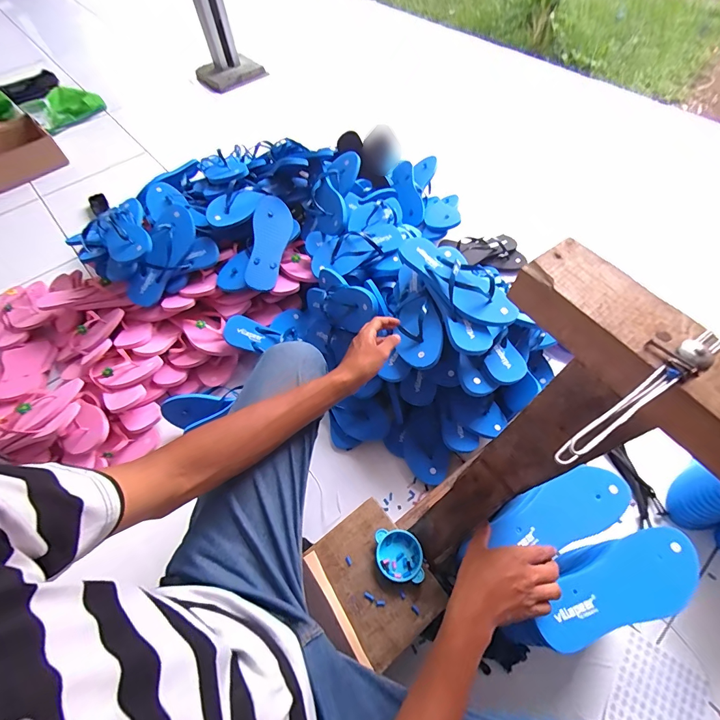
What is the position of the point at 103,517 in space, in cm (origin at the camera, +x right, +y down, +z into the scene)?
(-20.7, 12.7, 29.8)

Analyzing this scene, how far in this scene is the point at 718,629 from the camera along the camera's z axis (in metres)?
0.599

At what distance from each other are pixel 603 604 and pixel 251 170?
41.65 inches

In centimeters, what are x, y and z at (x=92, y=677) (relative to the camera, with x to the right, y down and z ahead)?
(-14.5, 17.2, 20.0)

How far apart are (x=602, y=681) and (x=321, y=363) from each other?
665 millimetres

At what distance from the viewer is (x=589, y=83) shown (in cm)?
201.2

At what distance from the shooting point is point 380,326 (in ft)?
1.902

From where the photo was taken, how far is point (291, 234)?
0.864m

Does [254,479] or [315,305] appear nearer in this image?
[254,479]

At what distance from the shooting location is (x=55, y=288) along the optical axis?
887mm

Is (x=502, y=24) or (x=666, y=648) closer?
(x=666, y=648)

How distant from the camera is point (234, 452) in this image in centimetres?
43.4

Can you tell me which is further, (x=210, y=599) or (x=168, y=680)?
(x=210, y=599)

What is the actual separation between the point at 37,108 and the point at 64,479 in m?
1.654

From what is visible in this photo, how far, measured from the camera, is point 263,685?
0.334 meters

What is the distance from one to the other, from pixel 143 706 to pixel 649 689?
0.738 meters

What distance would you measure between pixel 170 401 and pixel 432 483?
0.554 metres

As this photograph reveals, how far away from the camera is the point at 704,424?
0.228 m

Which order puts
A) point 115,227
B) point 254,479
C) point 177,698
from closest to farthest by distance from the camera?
point 177,698, point 254,479, point 115,227

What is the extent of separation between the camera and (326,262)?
0.854m

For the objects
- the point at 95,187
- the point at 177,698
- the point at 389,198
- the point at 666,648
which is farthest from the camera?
the point at 95,187

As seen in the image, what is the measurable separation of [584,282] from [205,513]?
485 mm

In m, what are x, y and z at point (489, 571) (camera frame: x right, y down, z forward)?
(0.155, 0.251, 0.439)
